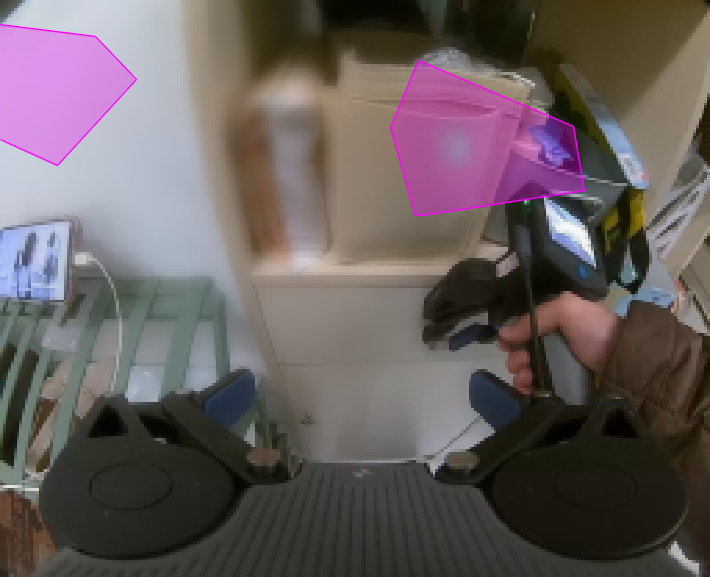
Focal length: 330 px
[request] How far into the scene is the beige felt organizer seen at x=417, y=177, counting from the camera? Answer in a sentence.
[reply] The beige felt organizer seen at x=417, y=177 sits about 227 mm away.
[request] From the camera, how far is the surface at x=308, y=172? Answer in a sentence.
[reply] The camera is 232 mm from the surface at x=308, y=172.
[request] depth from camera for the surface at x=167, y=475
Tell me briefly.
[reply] Around 50 mm.
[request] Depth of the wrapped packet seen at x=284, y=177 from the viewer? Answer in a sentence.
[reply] It's 229 mm away.
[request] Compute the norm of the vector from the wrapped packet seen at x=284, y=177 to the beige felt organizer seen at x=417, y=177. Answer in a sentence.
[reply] They're about 97 mm apart.
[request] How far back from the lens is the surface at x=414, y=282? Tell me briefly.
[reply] Somewhere near 304 mm.
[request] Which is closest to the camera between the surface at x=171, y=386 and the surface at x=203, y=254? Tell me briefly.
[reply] the surface at x=171, y=386
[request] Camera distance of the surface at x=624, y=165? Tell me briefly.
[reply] Looks like 242 mm.
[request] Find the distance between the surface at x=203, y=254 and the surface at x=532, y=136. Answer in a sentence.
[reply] My estimate is 321 mm.
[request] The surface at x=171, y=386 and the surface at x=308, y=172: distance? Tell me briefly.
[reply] Approximately 195 mm.
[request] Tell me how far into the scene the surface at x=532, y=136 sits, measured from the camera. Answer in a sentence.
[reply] It's roughly 257 mm from the lens.
